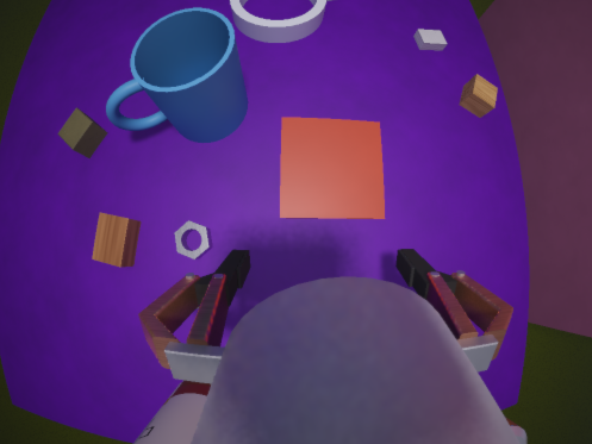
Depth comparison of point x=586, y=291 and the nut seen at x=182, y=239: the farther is point x=586, y=291.
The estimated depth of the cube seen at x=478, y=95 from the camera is 226 millimeters.
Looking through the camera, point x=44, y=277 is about 218 millimeters away.
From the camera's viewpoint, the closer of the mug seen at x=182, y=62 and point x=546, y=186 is the mug seen at x=182, y=62.
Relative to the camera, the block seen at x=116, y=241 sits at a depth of 204 millimeters.
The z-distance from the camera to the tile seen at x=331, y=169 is 238 millimeters.
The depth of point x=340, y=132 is 241 millimeters.
